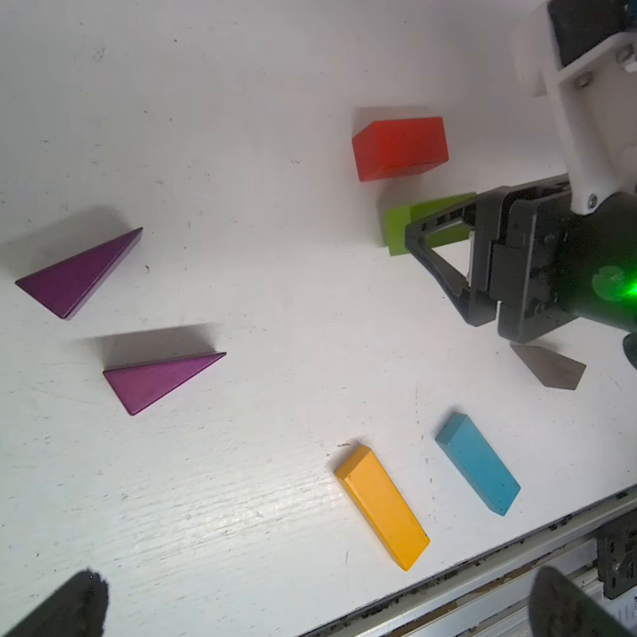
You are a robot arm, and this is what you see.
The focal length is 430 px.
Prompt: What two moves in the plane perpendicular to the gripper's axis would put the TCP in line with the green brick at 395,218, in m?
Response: You'd move 0.054 m right and 0.027 m up.

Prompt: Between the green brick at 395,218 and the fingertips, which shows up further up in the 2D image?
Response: In the 2D image, the green brick at 395,218 appears further up.

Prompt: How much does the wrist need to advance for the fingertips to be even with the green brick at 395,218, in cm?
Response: Roughly 24.3 cm ahead of the tips.

